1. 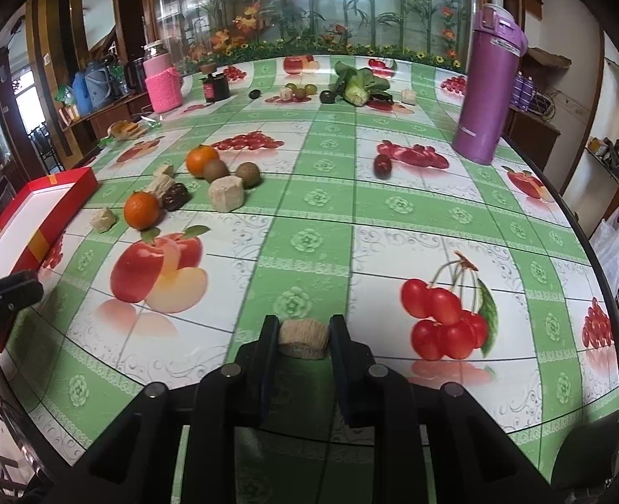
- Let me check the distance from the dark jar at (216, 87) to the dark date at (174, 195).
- about 39.1 cm
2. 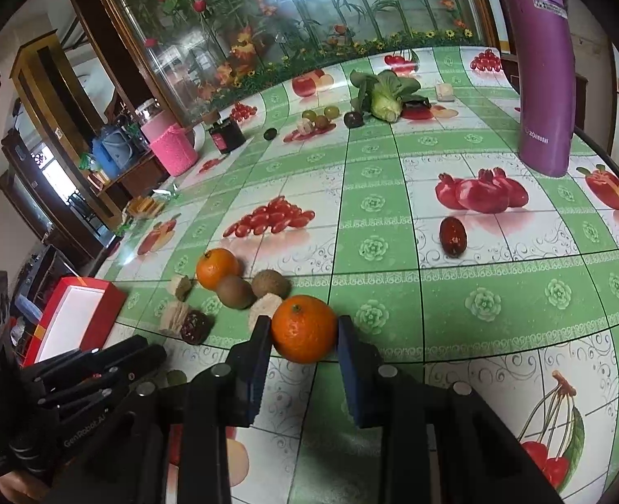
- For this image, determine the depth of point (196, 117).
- about 124.3 cm
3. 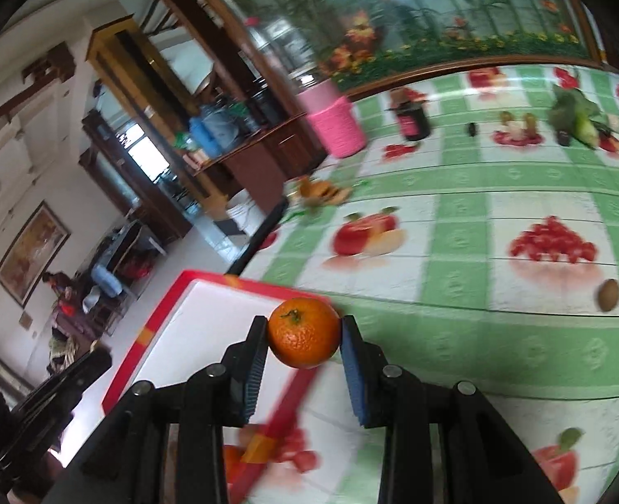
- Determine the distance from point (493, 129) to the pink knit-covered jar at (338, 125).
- about 26.5 cm
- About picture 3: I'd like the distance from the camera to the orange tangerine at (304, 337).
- about 10.6 cm
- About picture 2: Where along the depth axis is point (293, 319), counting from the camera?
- about 10.3 cm
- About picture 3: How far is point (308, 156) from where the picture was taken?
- about 145.6 cm
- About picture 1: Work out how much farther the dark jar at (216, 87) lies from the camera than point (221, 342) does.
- about 30.3 cm
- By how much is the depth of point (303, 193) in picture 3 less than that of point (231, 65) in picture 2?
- 65.0 cm
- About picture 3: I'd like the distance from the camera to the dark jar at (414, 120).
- about 34.1 cm
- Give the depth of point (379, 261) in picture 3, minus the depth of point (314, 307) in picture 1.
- 9.7 cm
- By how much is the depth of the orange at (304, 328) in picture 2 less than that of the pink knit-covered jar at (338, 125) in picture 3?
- 29.8 cm
